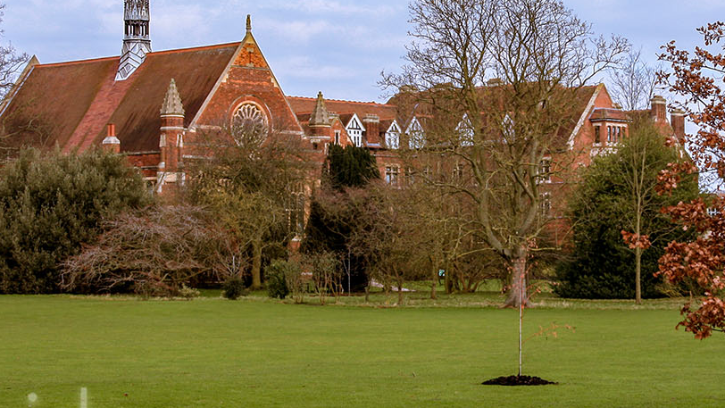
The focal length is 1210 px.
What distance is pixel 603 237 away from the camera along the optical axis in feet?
148

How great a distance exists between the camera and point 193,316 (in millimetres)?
35006

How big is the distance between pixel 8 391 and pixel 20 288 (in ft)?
113

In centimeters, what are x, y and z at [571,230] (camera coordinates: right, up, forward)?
(808, -105, 4619)

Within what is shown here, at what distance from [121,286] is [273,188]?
7.70 meters

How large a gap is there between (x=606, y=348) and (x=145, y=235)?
87.6ft

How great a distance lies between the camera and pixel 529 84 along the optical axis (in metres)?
41.1

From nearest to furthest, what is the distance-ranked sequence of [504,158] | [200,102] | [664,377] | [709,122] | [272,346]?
1. [709,122]
2. [664,377]
3. [272,346]
4. [504,158]
5. [200,102]

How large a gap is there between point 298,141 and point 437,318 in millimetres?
26851

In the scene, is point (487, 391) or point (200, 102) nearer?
point (487, 391)

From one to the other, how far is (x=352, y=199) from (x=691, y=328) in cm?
3496

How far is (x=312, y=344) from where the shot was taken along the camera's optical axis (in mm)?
24986

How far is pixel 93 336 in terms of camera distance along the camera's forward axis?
89.4 ft

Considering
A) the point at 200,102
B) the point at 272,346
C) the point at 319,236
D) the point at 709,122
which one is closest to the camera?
the point at 709,122

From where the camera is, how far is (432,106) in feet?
139

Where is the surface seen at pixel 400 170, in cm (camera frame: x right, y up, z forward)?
(176, 157, 5585)

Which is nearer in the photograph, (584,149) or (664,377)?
(664,377)

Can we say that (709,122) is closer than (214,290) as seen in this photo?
Yes

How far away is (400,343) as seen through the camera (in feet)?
82.6

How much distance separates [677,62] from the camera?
40.7 feet

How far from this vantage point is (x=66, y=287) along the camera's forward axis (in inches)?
1923

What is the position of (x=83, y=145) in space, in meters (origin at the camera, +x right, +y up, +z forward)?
(-17.29, 3.66, 77.08)

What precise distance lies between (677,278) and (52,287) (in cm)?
4055
